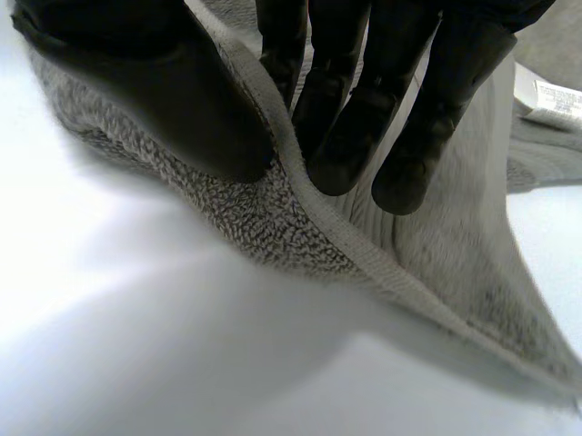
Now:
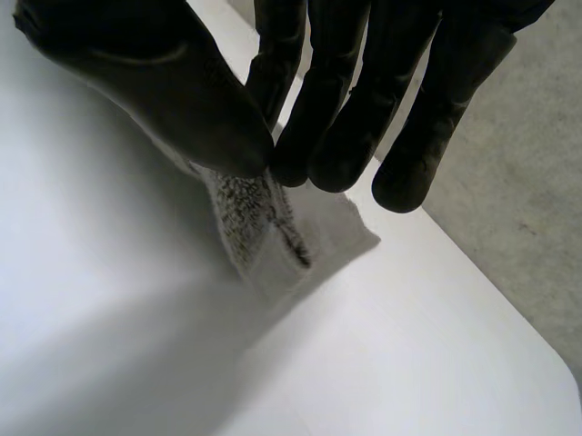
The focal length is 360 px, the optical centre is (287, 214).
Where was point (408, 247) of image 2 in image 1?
out of view
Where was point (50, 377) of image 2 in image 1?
out of view
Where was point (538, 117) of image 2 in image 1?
out of view
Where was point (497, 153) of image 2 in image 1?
out of view
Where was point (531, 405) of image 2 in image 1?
out of view
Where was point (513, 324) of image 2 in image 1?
out of view
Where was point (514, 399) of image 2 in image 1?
out of view
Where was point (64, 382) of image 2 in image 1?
out of view
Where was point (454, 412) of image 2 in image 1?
out of view
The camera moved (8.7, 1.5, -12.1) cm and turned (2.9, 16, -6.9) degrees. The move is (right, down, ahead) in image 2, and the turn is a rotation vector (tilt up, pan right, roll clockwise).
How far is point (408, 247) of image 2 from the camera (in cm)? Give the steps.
In image 1: out of view, so can't triangulate
Depth ~ 53.1 cm
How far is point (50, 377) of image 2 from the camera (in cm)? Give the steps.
In image 1: out of view, so can't triangulate
Depth ~ 20.2 cm
